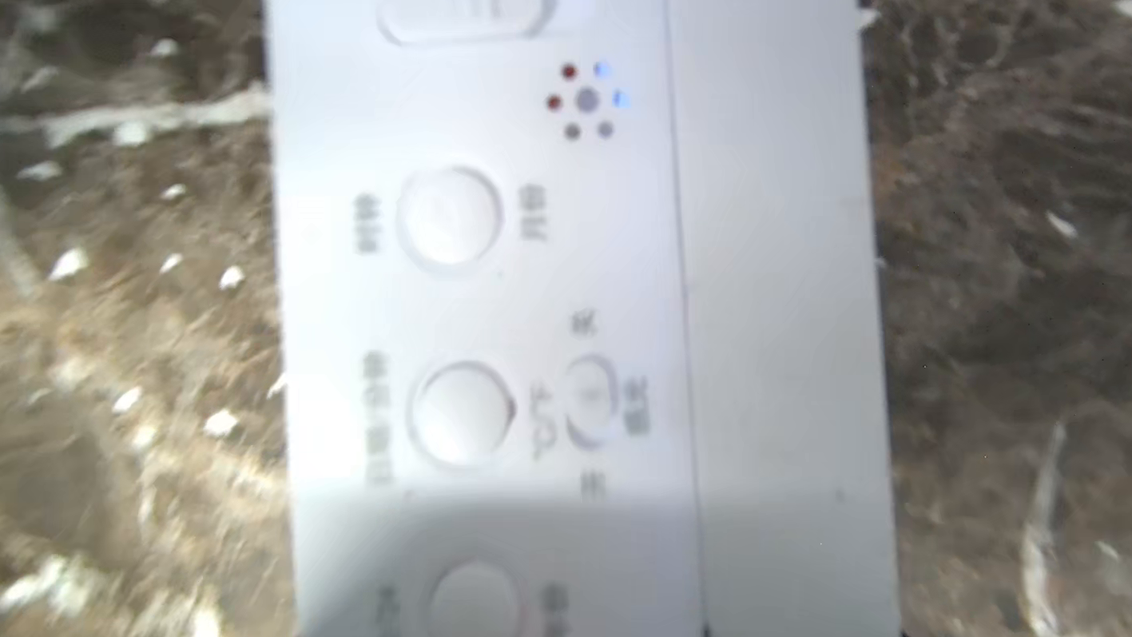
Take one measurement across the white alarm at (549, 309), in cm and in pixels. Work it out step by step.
Real span ≈ 7.4 cm
Edge pixels: (284, 324), (877, 292)
Span in pixels = sqrt((877 - 284)^2 + (324 - 292)^2) = 594 px
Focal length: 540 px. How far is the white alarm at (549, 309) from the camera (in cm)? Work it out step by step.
Distance = focal length * real span / span in pixels = 540 * 7.4 / 594 = 6.7 cm
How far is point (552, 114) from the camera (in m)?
0.068
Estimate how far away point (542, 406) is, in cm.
6.5
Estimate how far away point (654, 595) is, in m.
0.064
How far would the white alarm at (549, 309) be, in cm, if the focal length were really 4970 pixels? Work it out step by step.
Distance = focal length * real span / span in pixels = 4970 * 7.4 / 594 = 61.9 cm
